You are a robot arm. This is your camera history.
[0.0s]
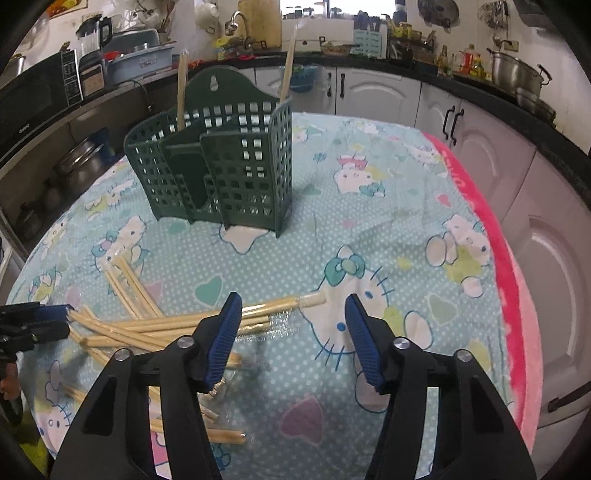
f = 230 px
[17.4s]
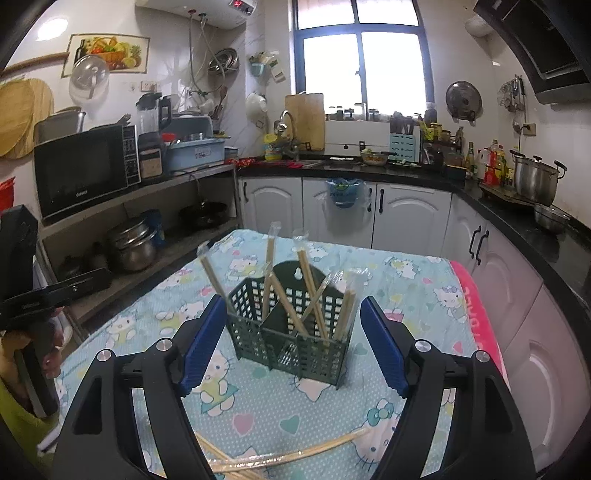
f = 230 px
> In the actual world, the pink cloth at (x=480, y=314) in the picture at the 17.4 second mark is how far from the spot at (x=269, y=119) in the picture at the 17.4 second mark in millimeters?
Around 1880 mm
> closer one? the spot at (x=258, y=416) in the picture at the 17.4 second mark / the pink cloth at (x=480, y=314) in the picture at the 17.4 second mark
The spot at (x=258, y=416) in the picture at the 17.4 second mark
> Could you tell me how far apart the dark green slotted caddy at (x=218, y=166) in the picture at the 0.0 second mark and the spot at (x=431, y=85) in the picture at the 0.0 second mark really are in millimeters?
Around 984 mm
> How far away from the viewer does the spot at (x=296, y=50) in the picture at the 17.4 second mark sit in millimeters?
Around 1429 mm
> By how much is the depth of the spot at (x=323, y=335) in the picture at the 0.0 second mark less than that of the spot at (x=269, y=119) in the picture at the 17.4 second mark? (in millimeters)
1527 mm
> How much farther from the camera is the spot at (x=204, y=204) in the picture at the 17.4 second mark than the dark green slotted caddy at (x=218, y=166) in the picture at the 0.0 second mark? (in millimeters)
1226 mm
